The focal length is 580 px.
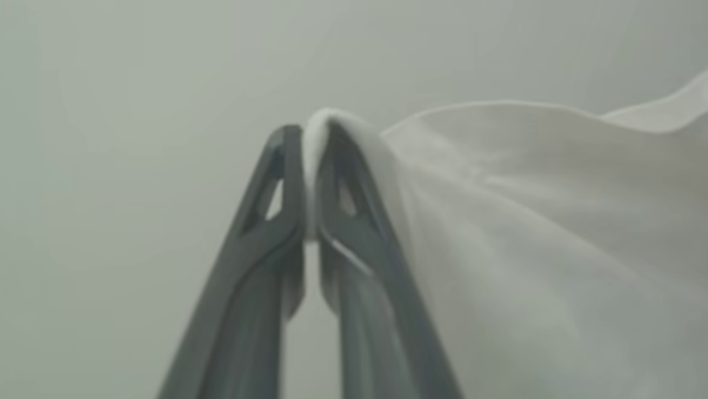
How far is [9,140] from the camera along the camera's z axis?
20.51 inches

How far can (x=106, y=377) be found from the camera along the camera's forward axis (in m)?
0.555

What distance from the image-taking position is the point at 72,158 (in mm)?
534

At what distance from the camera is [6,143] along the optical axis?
521 mm

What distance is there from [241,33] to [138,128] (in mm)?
137

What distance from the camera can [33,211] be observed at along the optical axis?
531 millimetres

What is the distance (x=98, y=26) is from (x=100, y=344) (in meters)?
0.300

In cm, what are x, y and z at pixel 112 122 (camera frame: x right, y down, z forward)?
(-23.1, -7.2, 54.0)

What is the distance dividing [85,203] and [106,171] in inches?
1.37

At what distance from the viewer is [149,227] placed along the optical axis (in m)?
0.557

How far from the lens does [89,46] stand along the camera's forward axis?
532 mm

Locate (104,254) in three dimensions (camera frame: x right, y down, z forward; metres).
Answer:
(-0.235, 0.051, 0.549)

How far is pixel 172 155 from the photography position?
0.553m

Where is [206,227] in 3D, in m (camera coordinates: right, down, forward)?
(-0.145, 0.027, 0.576)

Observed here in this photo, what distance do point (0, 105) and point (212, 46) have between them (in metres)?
0.203

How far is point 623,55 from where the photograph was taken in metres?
0.679

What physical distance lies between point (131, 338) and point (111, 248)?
86 mm
